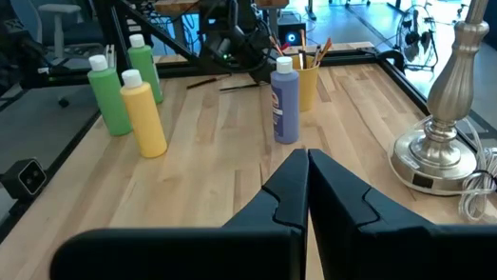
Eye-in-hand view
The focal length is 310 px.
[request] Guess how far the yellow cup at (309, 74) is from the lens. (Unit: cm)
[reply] approx. 64.1 cm
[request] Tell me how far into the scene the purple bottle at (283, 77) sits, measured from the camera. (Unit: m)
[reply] approx. 0.527 m
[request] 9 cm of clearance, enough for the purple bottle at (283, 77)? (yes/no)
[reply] yes
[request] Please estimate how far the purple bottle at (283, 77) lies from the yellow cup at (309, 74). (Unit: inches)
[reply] approx. 5.0 in
